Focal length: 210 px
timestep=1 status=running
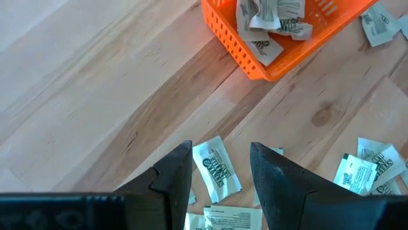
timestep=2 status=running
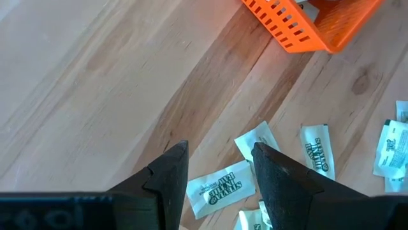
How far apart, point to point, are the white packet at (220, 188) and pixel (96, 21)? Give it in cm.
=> 17.7 cm
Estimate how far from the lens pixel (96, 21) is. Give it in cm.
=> 16.8 cm
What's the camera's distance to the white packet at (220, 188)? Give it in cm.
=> 18.7 cm
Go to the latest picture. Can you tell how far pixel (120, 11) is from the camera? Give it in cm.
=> 17.2 cm
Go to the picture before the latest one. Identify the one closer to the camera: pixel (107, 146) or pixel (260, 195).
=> pixel (260, 195)
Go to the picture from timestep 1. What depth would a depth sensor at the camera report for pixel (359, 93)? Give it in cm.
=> 24.9 cm
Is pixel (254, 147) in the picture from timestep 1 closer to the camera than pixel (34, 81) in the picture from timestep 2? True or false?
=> true
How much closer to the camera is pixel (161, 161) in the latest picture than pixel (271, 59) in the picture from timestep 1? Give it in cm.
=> 15.1 cm
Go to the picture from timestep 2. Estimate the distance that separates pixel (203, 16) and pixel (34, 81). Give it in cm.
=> 14.8 cm
